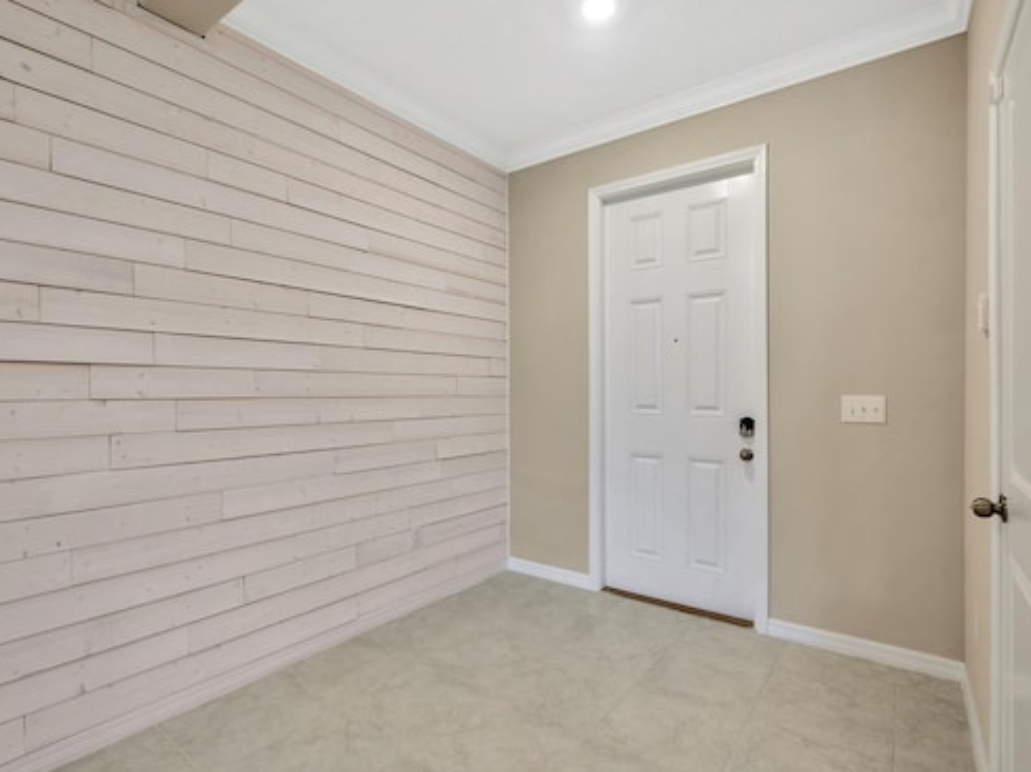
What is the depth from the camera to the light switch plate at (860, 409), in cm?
236.9
